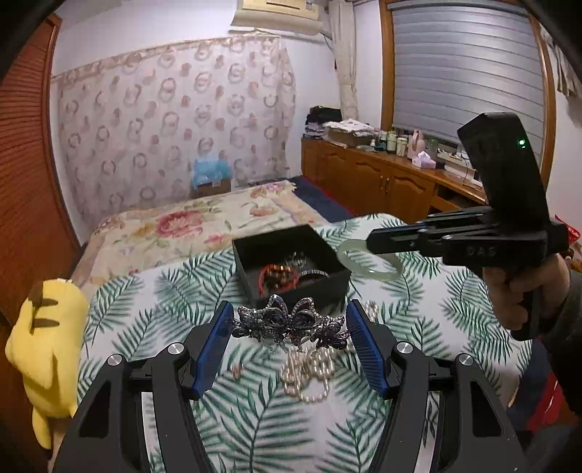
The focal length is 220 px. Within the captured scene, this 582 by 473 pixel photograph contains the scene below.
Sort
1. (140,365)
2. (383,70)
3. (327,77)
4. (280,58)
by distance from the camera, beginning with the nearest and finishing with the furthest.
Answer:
(140,365) < (383,70) < (280,58) < (327,77)

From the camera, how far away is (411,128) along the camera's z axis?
5.017 ft

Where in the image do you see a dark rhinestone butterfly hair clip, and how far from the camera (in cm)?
(291, 324), 10.4 cm

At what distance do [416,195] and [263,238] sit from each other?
4.233ft

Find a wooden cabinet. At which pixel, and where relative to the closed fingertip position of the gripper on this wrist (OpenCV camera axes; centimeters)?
(371, 175), offset (60.8, -58.0, 142.1)

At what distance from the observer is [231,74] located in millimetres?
1535

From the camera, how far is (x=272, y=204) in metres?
1.27

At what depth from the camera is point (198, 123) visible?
5.471 ft

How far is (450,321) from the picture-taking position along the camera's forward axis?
0.26 meters

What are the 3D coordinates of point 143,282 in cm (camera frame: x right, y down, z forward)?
(-25.1, 6.0, 32.0)

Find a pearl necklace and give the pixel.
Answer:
[309, 371]

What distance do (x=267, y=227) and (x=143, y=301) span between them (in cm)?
78.2

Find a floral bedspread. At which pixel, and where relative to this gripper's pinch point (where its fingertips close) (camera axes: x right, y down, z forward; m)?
(204,218), offset (-0.461, -0.188, 0.994)

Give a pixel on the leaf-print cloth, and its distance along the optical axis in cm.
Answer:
[175, 291], 31.2 cm

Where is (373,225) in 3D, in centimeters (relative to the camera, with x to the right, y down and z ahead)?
(18.7, -4.9, 48.3)

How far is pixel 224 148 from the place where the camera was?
1.90 meters

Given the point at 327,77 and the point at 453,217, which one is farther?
the point at 327,77

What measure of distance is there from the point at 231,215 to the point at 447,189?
1.30 m

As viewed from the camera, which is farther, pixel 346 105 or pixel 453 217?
pixel 346 105

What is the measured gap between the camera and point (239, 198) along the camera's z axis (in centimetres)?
133.6

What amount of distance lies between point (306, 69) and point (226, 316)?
2.52m

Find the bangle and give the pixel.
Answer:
[371,264]

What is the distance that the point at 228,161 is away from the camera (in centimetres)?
197.9
